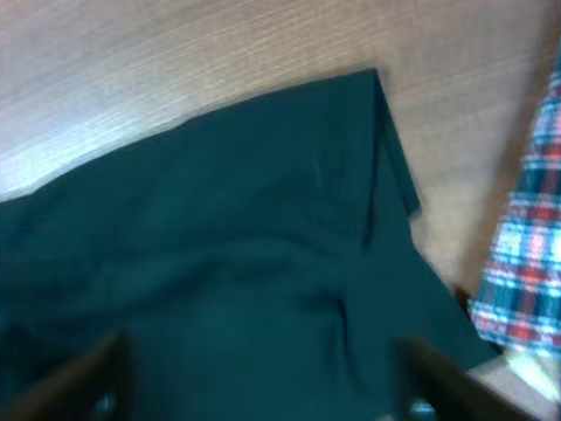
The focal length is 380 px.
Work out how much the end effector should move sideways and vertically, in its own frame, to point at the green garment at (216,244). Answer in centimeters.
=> 4.3 centimeters left / 8.1 centimeters down.
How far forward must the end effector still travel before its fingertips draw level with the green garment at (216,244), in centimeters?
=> Roughly 19.3 centimeters.
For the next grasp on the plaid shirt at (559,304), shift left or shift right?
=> Right.
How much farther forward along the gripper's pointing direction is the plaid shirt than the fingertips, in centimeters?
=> Roughly 10.6 centimeters.
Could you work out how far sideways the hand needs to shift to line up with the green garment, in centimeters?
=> 4.3 centimeters left.
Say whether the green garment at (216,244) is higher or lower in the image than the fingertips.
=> Higher.
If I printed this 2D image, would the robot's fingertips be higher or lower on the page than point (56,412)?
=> Higher.
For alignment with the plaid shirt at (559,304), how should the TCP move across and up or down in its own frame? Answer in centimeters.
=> 17.0 centimeters right / 7.1 centimeters down.
